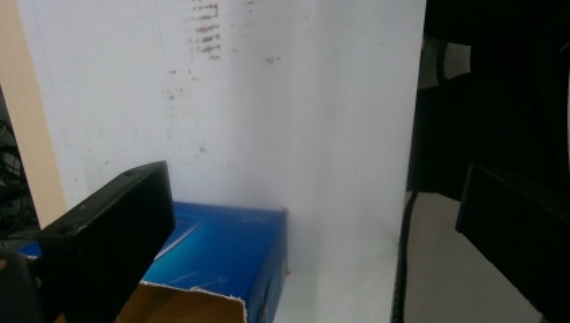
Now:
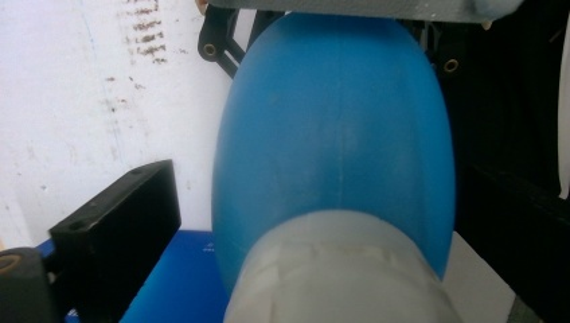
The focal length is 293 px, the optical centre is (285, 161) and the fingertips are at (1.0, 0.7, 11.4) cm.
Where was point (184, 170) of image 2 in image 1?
[227, 152]
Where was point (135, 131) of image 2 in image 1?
[188, 116]
